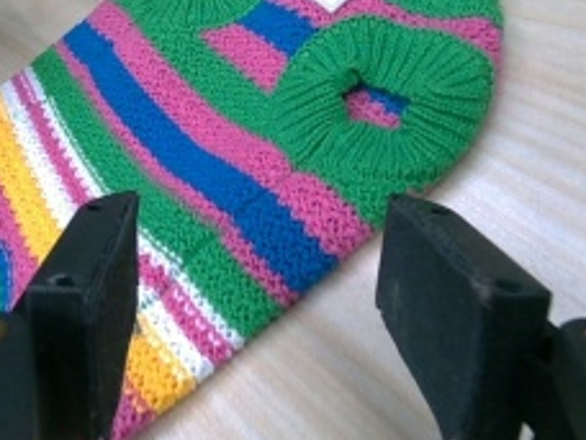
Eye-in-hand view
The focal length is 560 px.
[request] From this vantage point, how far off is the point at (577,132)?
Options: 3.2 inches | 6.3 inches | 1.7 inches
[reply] 6.3 inches
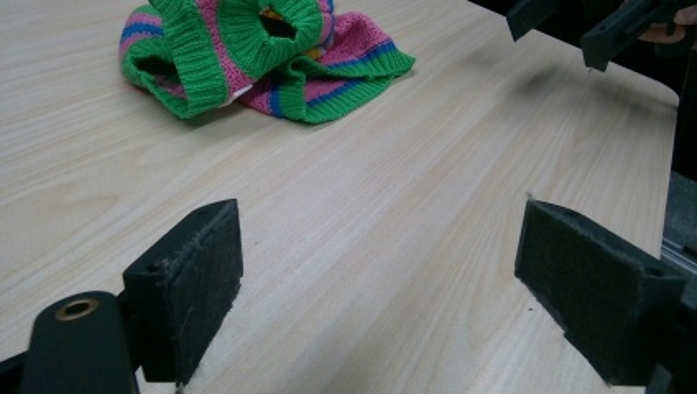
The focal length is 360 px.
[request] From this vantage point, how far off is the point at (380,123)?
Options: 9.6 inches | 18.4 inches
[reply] 9.6 inches
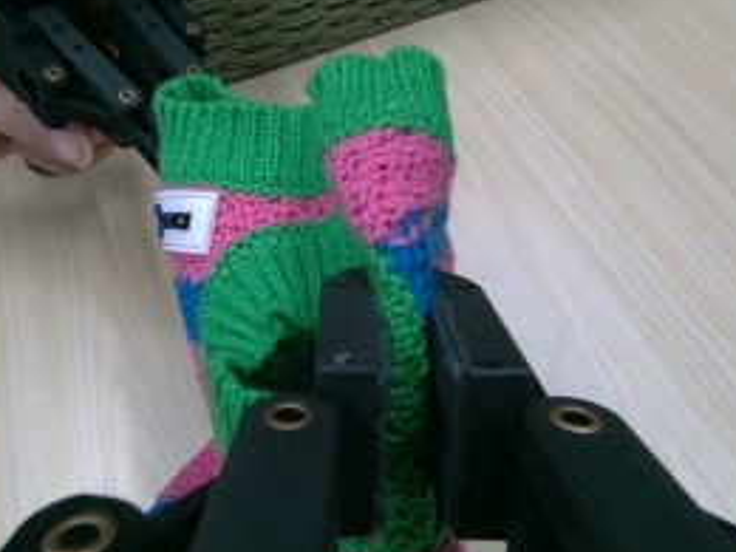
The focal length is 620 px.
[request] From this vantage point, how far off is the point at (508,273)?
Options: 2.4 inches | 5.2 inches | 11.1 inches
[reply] 11.1 inches
